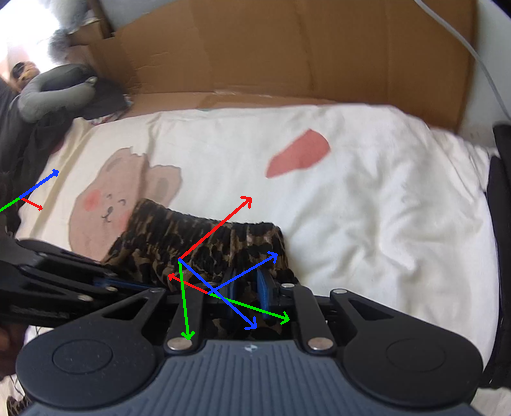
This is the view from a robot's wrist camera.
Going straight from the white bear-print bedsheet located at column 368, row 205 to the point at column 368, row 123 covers 4.2 inches.
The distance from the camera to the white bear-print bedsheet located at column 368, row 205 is 7.7 inches.
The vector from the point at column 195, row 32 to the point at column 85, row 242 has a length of 15.7 inches.
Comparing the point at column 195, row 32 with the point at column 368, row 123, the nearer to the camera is the point at column 368, row 123.
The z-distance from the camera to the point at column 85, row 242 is 10.0 inches.
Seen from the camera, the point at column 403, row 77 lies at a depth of 9.1 inches.
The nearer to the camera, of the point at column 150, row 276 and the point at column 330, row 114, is the point at column 150, row 276.
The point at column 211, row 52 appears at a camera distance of 14.7 inches.
